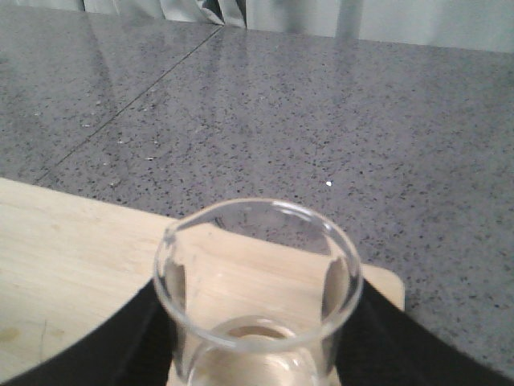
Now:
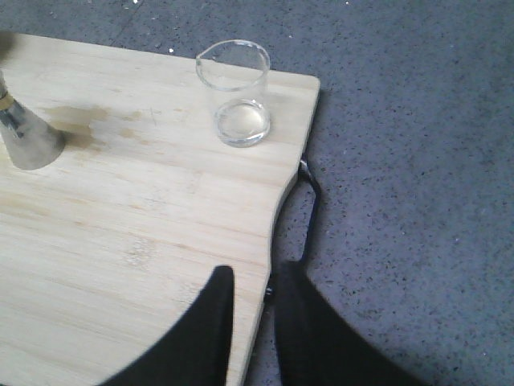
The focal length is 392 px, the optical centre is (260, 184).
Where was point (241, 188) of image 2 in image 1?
out of view
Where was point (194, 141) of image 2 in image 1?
out of view
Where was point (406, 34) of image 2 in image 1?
out of view
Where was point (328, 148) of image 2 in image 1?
out of view
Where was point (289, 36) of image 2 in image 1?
[327, 183]
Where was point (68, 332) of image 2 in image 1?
out of view
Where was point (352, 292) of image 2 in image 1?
out of view
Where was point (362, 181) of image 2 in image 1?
out of view
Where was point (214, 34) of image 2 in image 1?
[209, 171]
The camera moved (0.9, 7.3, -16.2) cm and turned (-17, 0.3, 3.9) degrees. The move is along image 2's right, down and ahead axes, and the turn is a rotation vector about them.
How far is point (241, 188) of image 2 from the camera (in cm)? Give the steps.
Same point in image 1: out of view, so can't triangulate
Estimated depth ≈ 27.2 cm
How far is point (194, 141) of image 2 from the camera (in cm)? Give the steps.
Same point in image 1: out of view, so can't triangulate
Estimated depth ≈ 29.9 cm
